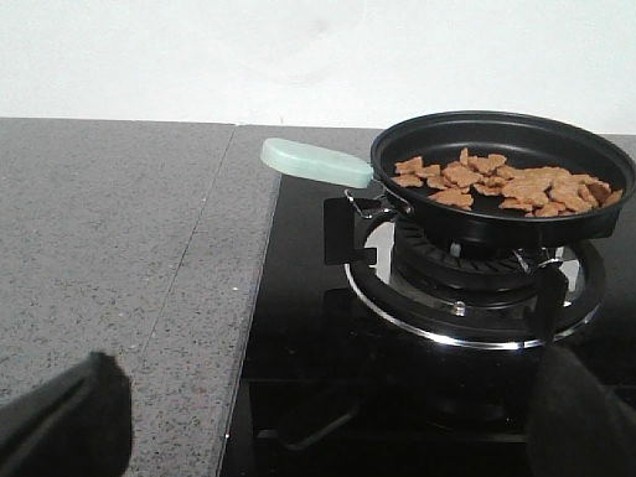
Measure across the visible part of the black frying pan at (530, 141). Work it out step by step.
Actual size ≈ 21.0 cm
Edges: (263, 155), (634, 192)
Size in the image = √((634 − 263)² + (192 − 155)²) = 373 px
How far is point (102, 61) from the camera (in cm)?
62.3
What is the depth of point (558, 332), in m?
0.372
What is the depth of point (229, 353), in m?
0.365
